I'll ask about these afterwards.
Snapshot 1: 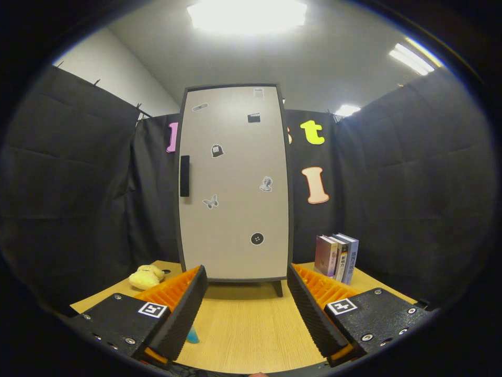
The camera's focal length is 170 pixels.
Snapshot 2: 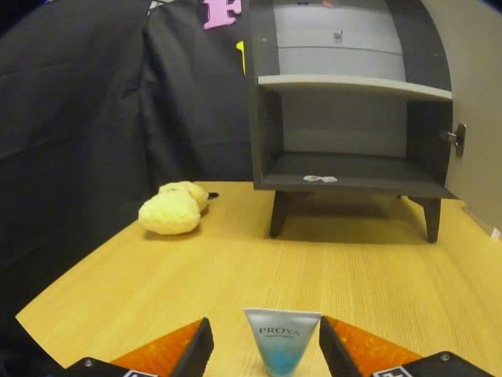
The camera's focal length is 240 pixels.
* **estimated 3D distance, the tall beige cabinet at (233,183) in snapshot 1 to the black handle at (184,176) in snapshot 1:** 15.3 cm
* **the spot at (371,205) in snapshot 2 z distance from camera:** 55.3 cm
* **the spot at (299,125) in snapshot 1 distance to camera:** 126.4 cm
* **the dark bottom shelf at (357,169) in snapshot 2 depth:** 45.0 cm
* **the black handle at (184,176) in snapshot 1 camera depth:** 49.4 cm
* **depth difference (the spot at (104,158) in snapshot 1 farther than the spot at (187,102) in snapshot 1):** 34.7 cm
